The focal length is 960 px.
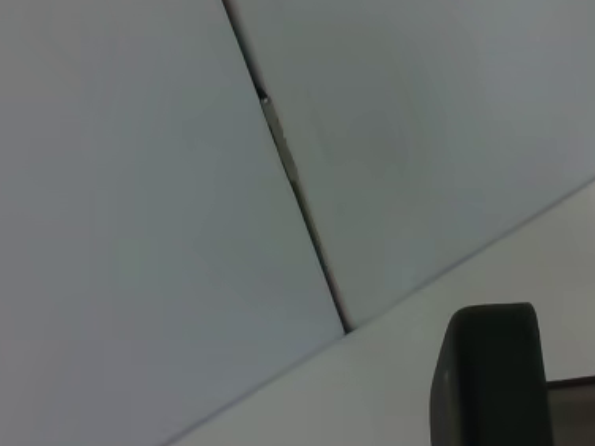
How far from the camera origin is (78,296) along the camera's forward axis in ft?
1.221

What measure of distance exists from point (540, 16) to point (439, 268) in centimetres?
13.1

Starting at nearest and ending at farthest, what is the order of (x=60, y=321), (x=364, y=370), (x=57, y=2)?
(x=57, y=2) → (x=60, y=321) → (x=364, y=370)

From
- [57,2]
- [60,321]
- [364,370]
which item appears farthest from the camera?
[364,370]

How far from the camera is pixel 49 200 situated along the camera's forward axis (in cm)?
34.0

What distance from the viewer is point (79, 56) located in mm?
314

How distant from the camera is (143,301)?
1.280ft

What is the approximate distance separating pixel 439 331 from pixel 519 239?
0.067 m

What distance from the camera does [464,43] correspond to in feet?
1.300

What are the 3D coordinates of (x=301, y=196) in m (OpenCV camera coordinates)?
(0.002, -0.011, 0.399)

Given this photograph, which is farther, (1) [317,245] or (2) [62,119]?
(1) [317,245]

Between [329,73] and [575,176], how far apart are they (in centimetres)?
17.8

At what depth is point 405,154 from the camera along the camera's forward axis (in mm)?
416

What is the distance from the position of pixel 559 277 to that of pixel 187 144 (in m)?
0.205

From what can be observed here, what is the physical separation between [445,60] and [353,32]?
0.170ft

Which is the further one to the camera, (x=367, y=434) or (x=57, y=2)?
(x=367, y=434)

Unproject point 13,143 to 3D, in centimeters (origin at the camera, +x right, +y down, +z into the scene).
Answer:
(-9.5, -2.7, 32.0)

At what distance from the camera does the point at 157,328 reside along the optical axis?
0.403 m

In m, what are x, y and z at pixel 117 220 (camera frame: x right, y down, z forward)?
(-0.067, -0.001, 0.360)

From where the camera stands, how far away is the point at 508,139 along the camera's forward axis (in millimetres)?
447

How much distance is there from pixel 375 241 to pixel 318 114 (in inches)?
3.30

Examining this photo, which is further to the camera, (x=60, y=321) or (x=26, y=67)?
(x=60, y=321)

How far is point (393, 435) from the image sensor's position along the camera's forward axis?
16.78 inches
